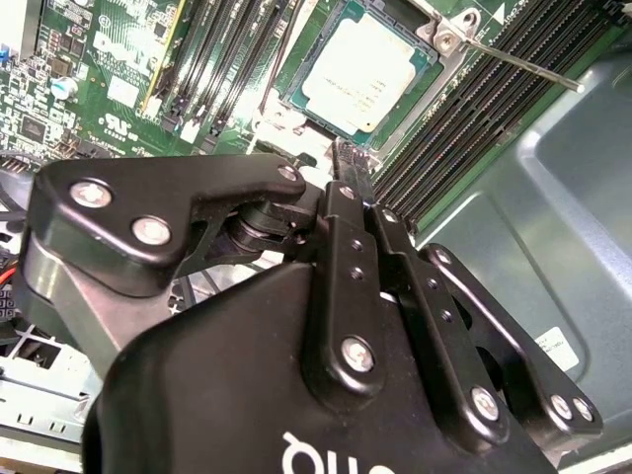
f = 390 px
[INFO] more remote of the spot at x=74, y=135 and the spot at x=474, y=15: spot at x=74, y=135
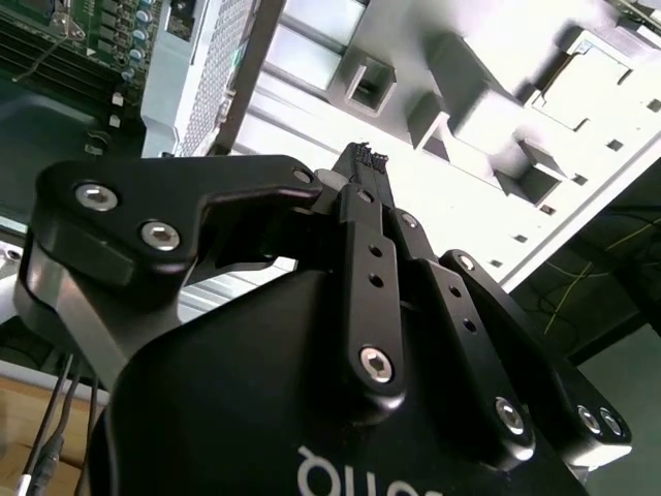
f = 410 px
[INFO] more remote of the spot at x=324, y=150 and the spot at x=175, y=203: spot at x=324, y=150
